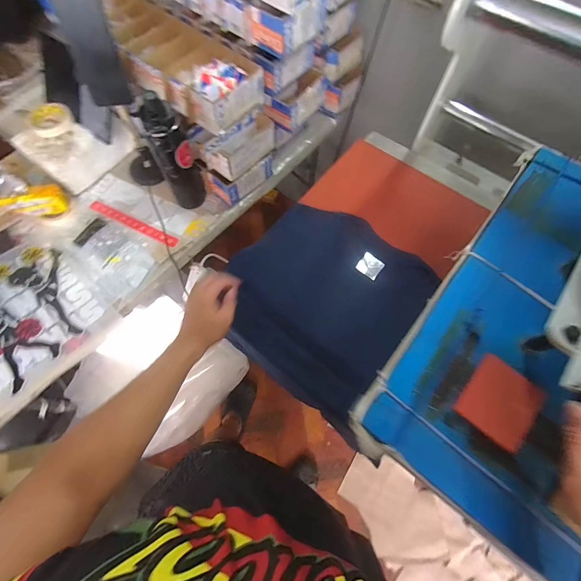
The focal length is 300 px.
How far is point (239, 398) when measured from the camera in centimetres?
131.1

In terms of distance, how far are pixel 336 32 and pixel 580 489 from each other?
100.1cm

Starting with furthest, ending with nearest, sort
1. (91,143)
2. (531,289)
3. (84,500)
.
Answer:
(91,143)
(531,289)
(84,500)

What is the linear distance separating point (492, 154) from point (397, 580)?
4.854ft

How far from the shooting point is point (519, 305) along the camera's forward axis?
0.43 metres

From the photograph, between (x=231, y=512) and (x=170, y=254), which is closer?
(x=231, y=512)

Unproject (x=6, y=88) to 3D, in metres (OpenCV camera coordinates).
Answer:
(-0.978, -0.693, 1.041)

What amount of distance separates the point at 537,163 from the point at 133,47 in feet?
2.88

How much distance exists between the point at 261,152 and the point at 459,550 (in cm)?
155.6

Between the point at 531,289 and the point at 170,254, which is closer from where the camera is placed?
the point at 531,289

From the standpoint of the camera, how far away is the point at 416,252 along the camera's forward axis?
0.61m

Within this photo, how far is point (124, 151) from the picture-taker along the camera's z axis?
872 millimetres

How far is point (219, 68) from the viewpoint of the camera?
2.170 feet

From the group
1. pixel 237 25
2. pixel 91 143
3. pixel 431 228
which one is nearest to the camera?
pixel 431 228

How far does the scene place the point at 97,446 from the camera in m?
0.35

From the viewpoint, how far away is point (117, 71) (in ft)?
1.90

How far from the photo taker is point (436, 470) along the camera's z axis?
1.167 feet

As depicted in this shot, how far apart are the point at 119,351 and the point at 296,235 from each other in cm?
84.1

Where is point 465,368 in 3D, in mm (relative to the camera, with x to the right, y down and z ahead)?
(228, 102, 393)

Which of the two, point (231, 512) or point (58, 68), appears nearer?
point (231, 512)

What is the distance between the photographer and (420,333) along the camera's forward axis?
42.4 cm

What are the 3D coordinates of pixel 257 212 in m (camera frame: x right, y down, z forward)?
(-0.191, -0.453, 1.761)

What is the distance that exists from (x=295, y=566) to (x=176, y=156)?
691mm
